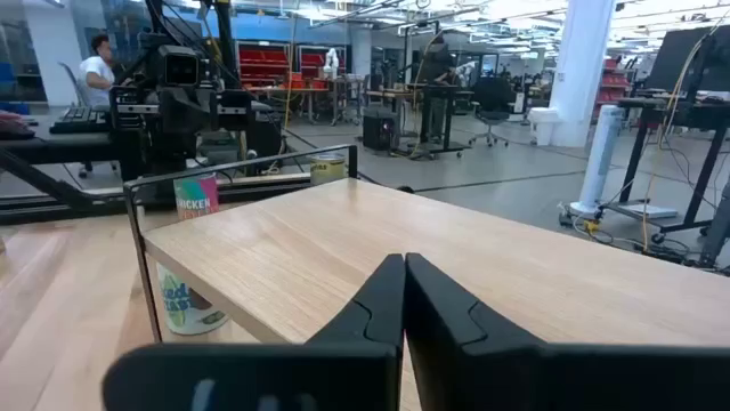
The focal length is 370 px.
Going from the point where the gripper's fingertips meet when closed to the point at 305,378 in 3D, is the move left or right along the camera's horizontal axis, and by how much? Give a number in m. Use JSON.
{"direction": "left", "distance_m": 0.017}

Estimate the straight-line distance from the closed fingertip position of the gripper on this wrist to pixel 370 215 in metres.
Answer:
0.17

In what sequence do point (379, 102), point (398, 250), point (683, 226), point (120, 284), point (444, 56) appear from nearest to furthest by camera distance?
point (398, 250)
point (120, 284)
point (683, 226)
point (444, 56)
point (379, 102)

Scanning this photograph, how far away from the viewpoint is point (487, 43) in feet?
15.05

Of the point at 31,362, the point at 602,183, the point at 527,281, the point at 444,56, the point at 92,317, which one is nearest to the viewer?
the point at 527,281

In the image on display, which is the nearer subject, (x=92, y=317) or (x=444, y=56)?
(x=92, y=317)

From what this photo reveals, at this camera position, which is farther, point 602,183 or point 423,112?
point 423,112

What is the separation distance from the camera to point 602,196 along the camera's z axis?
3066mm

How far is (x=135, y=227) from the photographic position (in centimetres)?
22.3

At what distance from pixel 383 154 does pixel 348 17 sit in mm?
1560

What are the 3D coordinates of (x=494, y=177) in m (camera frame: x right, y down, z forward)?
(1.216, -0.328, 3.723)

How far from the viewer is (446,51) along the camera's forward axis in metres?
4.12

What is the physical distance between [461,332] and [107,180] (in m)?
1.25

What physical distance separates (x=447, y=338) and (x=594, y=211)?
10.880 ft

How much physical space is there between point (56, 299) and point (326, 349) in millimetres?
508

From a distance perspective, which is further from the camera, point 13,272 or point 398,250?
point 13,272

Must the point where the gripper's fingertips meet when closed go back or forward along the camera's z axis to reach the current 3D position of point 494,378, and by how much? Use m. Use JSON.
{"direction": "back", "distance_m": 0.061}

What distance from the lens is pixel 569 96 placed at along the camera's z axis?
474.3 cm

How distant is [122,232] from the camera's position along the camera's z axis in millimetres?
572

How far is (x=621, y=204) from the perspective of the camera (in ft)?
9.57

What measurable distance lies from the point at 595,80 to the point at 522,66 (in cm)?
88.2

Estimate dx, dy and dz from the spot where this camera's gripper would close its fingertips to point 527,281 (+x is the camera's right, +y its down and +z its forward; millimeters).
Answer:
(72, 19, 89)

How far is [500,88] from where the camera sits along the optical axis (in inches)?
188.69

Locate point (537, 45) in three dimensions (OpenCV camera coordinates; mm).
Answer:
(2090, -2093, 4686)

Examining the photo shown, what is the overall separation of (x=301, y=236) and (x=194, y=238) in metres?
0.07

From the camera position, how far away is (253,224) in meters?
0.25

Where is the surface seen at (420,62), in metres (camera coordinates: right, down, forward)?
(0.542, -1.688, 4.236)
